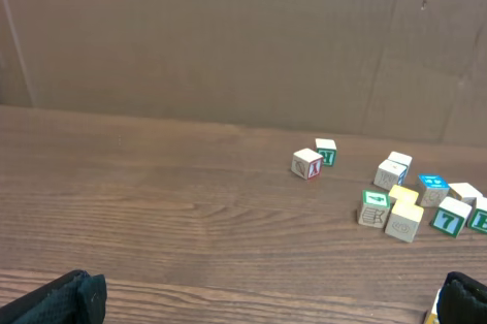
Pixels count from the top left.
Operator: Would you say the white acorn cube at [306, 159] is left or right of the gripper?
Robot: Right.
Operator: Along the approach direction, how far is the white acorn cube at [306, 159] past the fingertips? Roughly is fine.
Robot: Approximately 350 millimeters.
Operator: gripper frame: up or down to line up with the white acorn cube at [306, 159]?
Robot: Down.
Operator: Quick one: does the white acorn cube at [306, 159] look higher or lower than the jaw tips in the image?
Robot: Higher.
